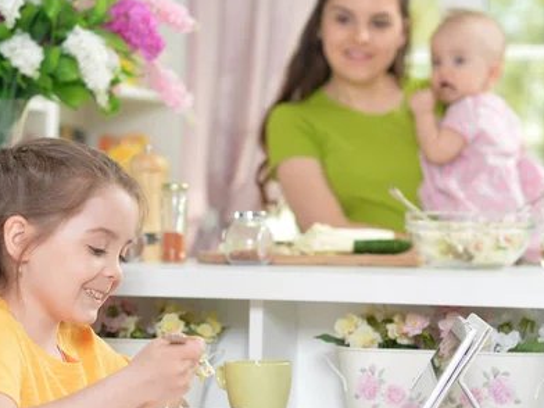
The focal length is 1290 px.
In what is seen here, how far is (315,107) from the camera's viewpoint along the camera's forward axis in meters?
3.35

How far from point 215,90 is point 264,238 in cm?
232

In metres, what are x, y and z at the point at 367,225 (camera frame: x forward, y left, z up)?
(3.19, -0.23, -0.05)

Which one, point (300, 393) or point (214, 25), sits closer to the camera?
point (300, 393)

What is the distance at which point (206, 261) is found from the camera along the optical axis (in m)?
2.19

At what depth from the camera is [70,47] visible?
214 cm

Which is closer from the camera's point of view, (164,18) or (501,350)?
(501,350)

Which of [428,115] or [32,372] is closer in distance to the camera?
[32,372]

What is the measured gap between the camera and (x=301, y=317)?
202cm

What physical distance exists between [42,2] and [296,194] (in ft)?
3.96

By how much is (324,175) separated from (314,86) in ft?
0.88

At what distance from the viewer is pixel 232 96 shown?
14.1 ft

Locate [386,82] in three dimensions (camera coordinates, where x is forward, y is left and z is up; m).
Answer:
(3.38, -0.30, 0.32)

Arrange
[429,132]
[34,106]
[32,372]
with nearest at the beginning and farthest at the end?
[32,372] < [429,132] < [34,106]

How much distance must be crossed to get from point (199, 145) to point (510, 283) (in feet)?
8.63

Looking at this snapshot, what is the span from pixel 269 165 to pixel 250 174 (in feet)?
2.91

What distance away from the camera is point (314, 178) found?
322 centimetres

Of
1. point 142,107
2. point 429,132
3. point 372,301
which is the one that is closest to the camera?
point 372,301

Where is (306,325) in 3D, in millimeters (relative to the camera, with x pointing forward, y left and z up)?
(2012, -53, -190)

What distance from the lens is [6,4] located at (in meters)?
2.10

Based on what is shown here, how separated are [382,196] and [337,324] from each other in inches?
55.6

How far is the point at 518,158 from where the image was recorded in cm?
330

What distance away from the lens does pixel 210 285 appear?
1900 millimetres
